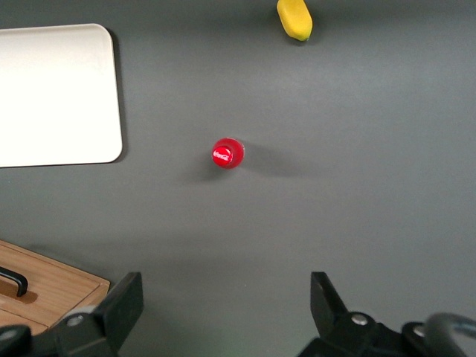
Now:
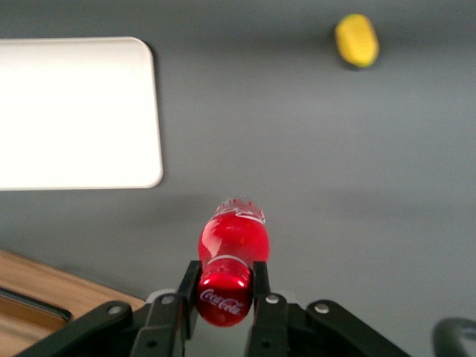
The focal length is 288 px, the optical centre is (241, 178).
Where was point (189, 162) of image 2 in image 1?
[148, 137]
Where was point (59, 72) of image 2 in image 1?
[32, 58]
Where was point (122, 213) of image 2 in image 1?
[87, 189]
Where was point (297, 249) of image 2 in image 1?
[256, 223]
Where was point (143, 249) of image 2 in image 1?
[106, 225]
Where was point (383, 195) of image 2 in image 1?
[338, 165]
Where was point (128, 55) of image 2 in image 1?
[92, 41]
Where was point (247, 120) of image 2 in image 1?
[200, 96]
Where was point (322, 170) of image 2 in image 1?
[275, 141]
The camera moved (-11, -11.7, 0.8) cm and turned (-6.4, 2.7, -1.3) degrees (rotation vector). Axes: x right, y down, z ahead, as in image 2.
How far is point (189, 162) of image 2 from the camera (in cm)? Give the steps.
Match in image 1: (148, 137)
Lens distortion: small
Corrected for the turn = (148, 137) rotated by (6.4, -2.7, 1.3) degrees = (132, 100)
Shift in y = 100 - 162 = -62 px
Pixels from centre = 100 - 178 = -78 px
Depth = (focal length * move down - pixels from centre * move ahead) / shift = (288 * (-11.7) - (-78) * 0.8) / (-62) = (-3369.6 - (-62.4)) / (-62) = -3307.2 / (-62) = 53.3 cm
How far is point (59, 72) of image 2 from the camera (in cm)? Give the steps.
Match in image 1: (32, 58)
Lens distortion: small
Corrected for the turn = (32, 58) rotated by (6.4, -2.7, 1.3) degrees = (1, 7)
Shift in y = 7 - 72 = -65 px
Pixels from centre = 7 - 178 = -171 px
Depth = (focal length * move down - pixels from centre * move ahead) / shift = (288 * (-11.7) - (-171) * 0.8) / (-65) = (-3369.6 - (-136.8)) / (-65) = -3232.8 / (-65) = 49.7 cm
